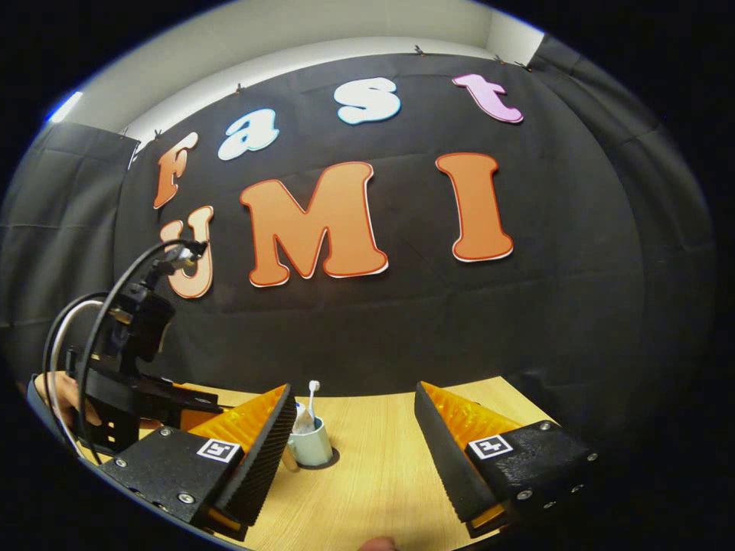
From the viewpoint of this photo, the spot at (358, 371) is 602 millimeters away.
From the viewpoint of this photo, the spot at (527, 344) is 560 millimeters away.
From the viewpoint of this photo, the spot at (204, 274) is 650 millimeters away.
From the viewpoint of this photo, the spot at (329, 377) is 612 millimeters away.
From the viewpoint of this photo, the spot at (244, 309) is 635 millimeters away.
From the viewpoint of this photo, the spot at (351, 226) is 579 millimeters away.
